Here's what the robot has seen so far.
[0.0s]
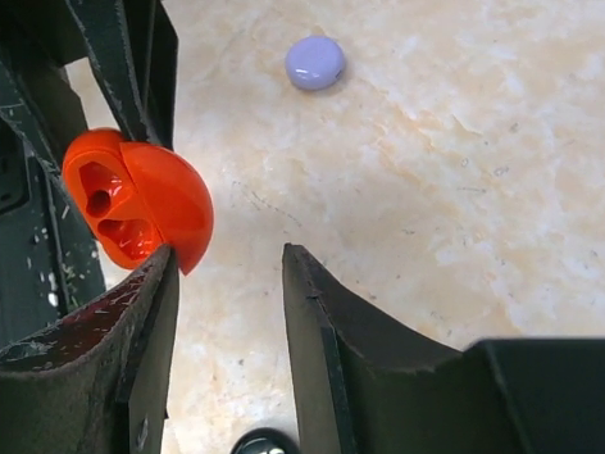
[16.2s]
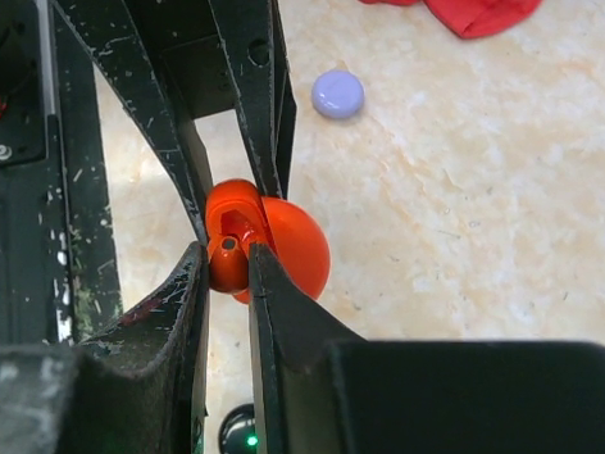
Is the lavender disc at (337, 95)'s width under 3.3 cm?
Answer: No.
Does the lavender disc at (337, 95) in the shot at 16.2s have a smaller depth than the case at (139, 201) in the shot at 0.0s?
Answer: No.
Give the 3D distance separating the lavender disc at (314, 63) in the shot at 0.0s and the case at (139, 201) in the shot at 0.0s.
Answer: 30.2 cm.
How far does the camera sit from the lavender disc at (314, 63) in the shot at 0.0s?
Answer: 41.6 cm.
